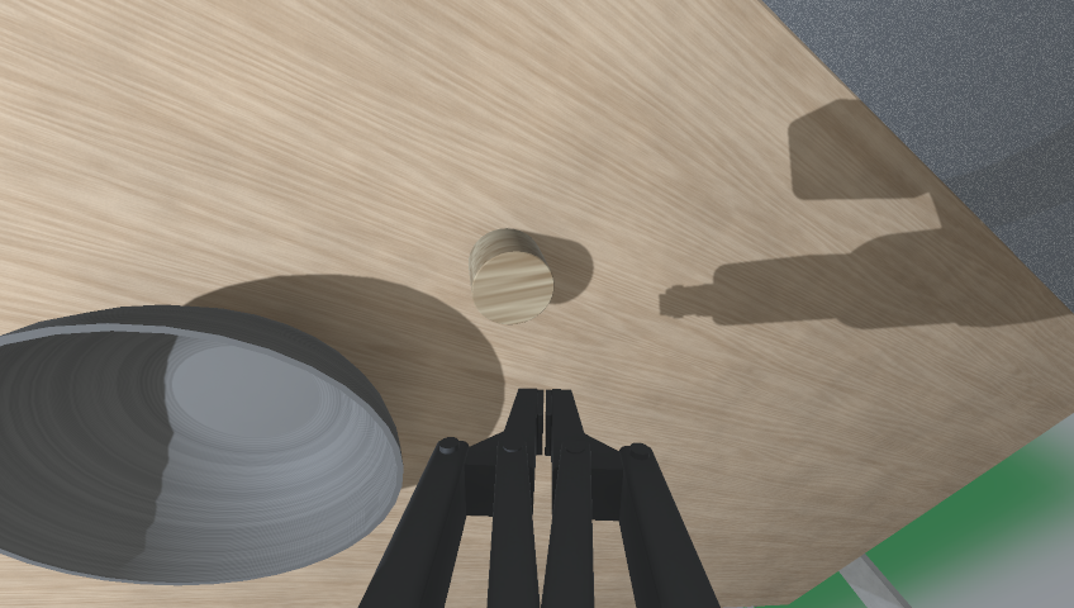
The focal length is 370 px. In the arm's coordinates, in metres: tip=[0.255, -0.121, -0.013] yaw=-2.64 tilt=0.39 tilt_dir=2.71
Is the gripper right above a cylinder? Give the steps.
Cylinder: at (509, 276)
Where the gripper would land: (512, 299)
Gap right in the image ≈ -0.001 m
Gap up in the image ≈ 0.012 m
Image right, in the arm's axes = (cos(yaw), sin(yaw)) = (cos(-2.64), sin(-2.64)) = (-0.877, -0.481)
Image up, in the arm's axes = (-sin(yaw), cos(yaw)) = (0.481, -0.877)
Move = gap right * image right + gap up * image up = -0.001 * (-0.877, -0.481) + 0.012 * (0.481, -0.877) = (0.007, -0.010) m
Target = tip + move = (0.255, -0.121) + (0.007, -0.010) = (0.262, -0.131) m
Length of the move = sqrt(0.007^2 + (-0.010)^2) = 0.012 m
Lined up (within 0.02 m)? 0.012 < 0.02, so yes
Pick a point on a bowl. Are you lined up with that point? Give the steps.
Bowl: at (186, 447)
Where the gripper would land: (512, 299)
Gap right in the image ≈ -0.191 m
Gap up in the image ≈ -0.092 m
Image right, in the arm's axes = (cos(yaw), sin(yaw)) = (cos(-2.64), sin(-2.64)) = (-0.877, -0.481)
Image up, in the arm's axes = (-sin(yaw), cos(yaw)) = (0.481, -0.877)
Move = gap right * image right + gap up * image up = -0.191 * (-0.877, -0.481) + (-0.092) * (0.481, -0.877) = (0.123, 0.173) m
Target = tip + move = (0.255, -0.121) + (0.123, 0.173) = (0.378, 0.052) m
Length of the move = sqrt(0.123^2 + 0.173^2) = 0.212 m
Lined up (within 0.02 m)? 0.212 >= 0.02, so no
